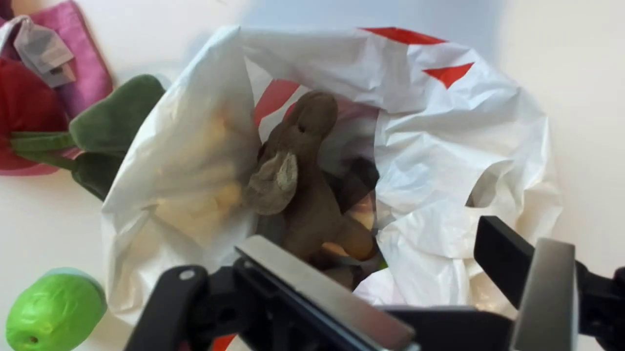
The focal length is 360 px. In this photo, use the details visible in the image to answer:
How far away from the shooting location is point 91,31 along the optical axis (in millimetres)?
330

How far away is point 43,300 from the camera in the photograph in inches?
13.88

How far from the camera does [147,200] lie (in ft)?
0.89

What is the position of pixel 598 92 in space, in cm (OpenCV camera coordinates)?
(27.7, -8.3, 35.0)

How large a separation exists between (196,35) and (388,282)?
29.0 cm

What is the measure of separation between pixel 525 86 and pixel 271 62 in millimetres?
245

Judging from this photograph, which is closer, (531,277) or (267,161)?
(531,277)

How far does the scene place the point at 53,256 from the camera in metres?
0.39

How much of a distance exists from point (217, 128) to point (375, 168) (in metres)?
0.15

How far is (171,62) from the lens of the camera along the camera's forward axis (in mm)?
337

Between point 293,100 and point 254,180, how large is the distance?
8.0 cm

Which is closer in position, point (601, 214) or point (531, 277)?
point (531, 277)

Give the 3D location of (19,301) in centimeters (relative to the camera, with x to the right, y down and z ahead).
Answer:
(-29.3, 12.4, 35.7)

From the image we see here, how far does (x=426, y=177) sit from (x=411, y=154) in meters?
0.02

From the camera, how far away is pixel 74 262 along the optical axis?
397 millimetres

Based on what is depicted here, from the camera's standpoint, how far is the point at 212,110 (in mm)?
276

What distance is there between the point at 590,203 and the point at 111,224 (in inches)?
17.97

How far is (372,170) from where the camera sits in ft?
1.16

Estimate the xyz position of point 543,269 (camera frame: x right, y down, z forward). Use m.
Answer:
(0.067, 0.027, 0.104)

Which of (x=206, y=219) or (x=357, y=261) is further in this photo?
(x=357, y=261)

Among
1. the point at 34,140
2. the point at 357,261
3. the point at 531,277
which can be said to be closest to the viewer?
the point at 531,277

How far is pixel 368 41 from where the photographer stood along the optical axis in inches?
11.87

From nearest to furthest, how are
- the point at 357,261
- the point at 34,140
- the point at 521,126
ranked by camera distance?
the point at 34,140 < the point at 521,126 < the point at 357,261
